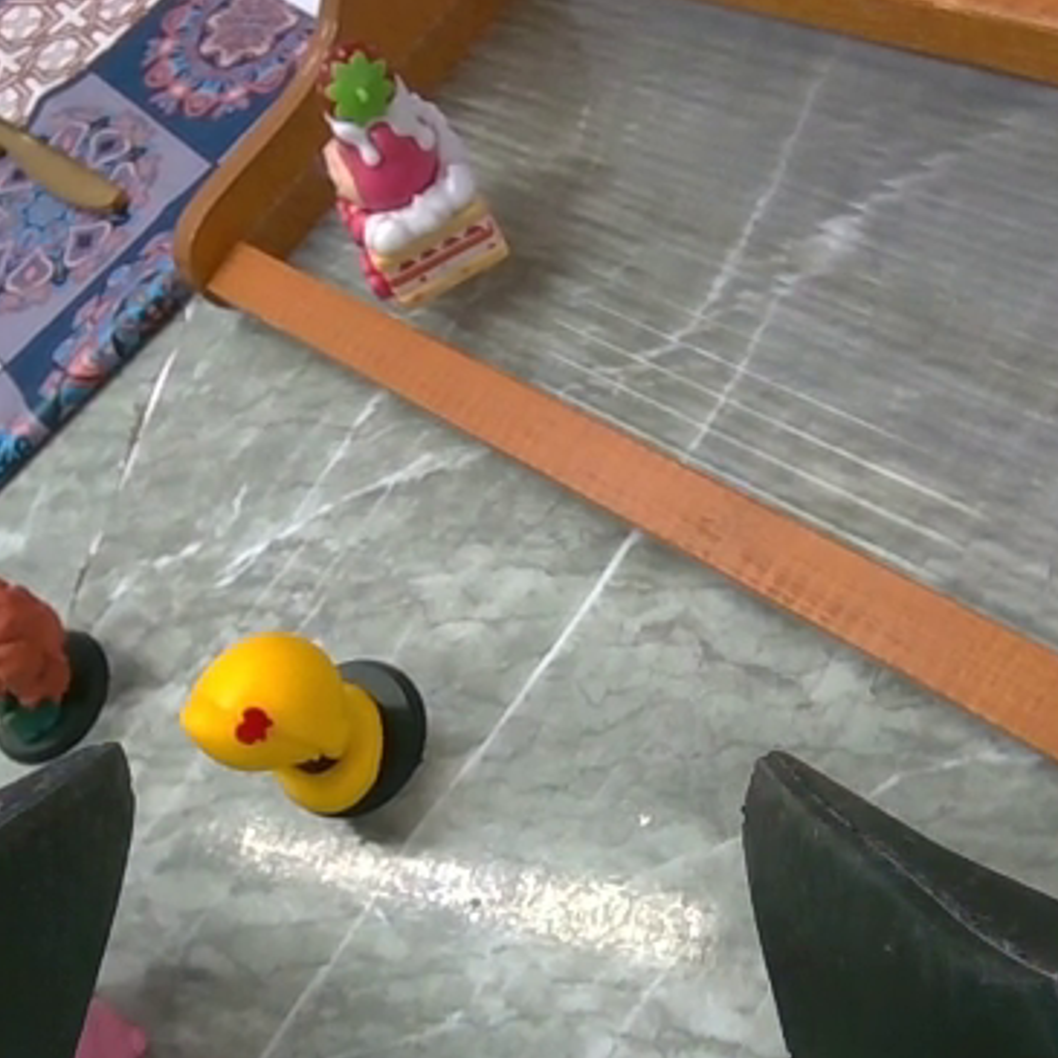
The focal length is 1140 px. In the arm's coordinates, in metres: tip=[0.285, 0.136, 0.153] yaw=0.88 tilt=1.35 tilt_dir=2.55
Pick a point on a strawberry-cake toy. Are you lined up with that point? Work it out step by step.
Strawberry-cake toy: at (404, 195)
Spot straight below the gripper: (684, 964)
Offset right in the image ≈ -0.050 m
Offset up in the image ≈ 0.205 m
Image right, in the arm's axes = (cos(yaw), sin(yaw)) = (cos(0.88), sin(0.88)) = (0.637, 0.771)
Image up, in the arm's axes = (-sin(yaw), cos(yaw)) = (-0.771, 0.637)
Move = offset right · image right + offset up · image up = -0.050 · (0.637, 0.771) + 0.205 · (-0.771, 0.637) = (-0.190, 0.092) m
New position = tip + move = (0.285, 0.136) + (-0.190, 0.092) = (0.095, 0.228) m
Distance to move = √((-0.190)² + 0.092²) = 0.211 m
Lined up (within 0.02 m)? 0.211 ≥ 0.02, so no
